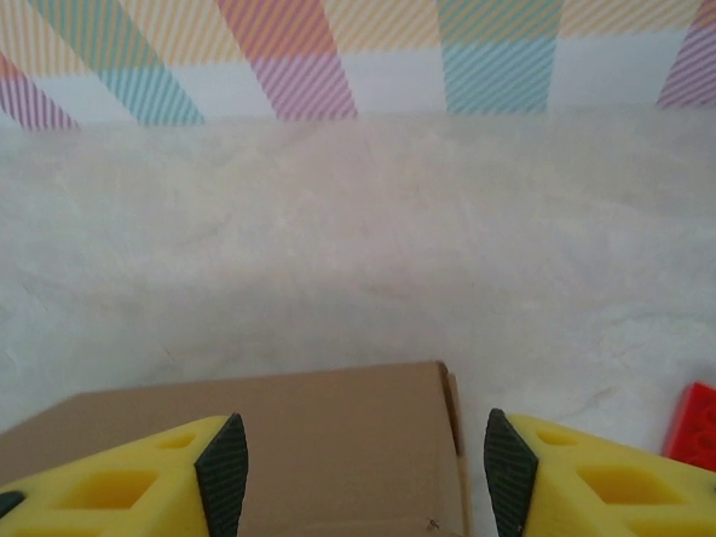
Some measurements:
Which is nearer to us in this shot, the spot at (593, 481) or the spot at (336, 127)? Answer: The spot at (593, 481)
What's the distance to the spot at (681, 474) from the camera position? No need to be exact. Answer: 6 cm
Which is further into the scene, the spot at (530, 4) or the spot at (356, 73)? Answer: The spot at (356, 73)
